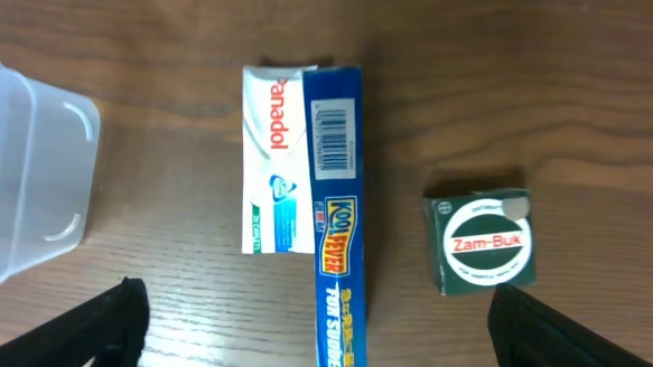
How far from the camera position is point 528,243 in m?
0.233

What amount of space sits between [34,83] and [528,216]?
0.304 m

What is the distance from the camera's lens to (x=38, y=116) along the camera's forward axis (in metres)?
0.193

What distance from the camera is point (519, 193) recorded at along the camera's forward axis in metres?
0.234

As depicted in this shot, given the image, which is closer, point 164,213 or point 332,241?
point 332,241

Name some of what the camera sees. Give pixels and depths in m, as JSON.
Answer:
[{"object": "small green Zam-Buk box", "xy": [482, 243], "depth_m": 0.233}]

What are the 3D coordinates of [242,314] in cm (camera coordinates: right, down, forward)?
(-6.1, 9.5, 26.3)

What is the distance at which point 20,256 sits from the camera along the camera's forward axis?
0.194 m

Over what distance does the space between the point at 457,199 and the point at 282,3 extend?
17.9 cm

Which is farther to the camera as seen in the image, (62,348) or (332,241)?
(332,241)

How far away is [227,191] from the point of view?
25.9cm

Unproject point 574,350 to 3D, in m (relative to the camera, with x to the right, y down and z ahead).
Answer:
(0.045, 0.031, 0.067)

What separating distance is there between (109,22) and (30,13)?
5.7 centimetres

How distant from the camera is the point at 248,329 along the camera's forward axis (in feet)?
0.864

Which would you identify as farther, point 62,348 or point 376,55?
point 376,55

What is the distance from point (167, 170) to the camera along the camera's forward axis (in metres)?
0.258

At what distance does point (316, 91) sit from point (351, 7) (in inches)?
5.07

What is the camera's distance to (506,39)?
0.252m
